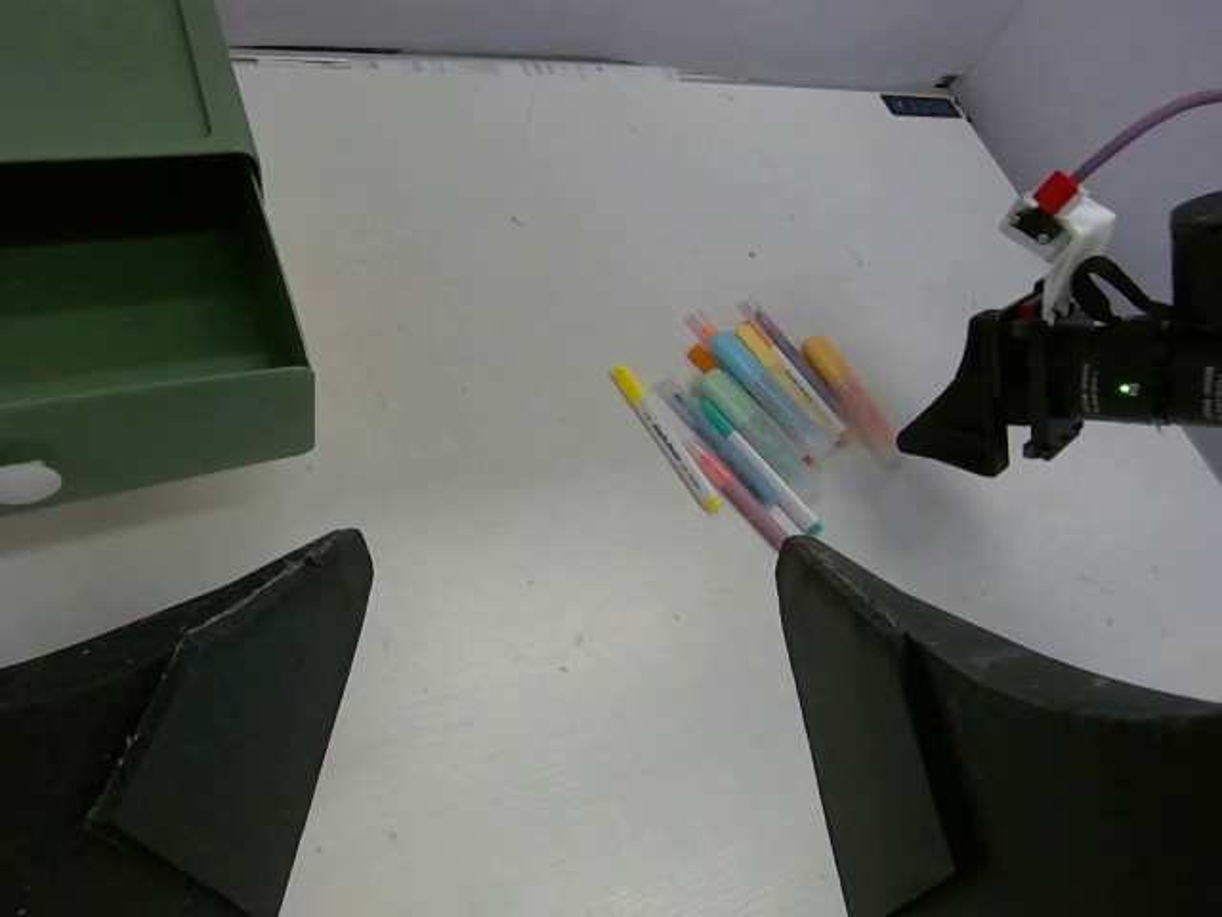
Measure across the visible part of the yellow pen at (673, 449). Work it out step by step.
Actual span ≈ 12.1 cm
Edges: (617, 369), (714, 508)
Apparent span = √((714 − 617)² + (508 − 369)²) = 169 px
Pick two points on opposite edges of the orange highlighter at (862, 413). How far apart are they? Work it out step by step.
Actual span ≈ 12.0 cm
Edges: (809, 339), (898, 463)
Apparent span = √((898 − 809)² + (463 − 339)²) = 153 px
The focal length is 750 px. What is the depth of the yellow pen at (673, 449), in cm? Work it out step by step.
Depth = focal length × actual span / apparent span = 750 × 12.1 / 169 = 53.7 cm
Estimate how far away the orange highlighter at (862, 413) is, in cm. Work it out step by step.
Depth = focal length × actual span / apparent span = 750 × 12.0 / 153 = 58.8 cm
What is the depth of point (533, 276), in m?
0.564
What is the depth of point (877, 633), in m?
0.096
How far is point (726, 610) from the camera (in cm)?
48.5
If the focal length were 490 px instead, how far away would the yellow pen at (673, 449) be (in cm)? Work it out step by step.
Depth = focal length × actual span / apparent span = 490 × 12.1 / 169 = 35.1 cm
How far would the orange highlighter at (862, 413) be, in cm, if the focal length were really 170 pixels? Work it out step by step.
Depth = focal length × actual span / apparent span = 170 × 12.0 / 153 = 13.3 cm
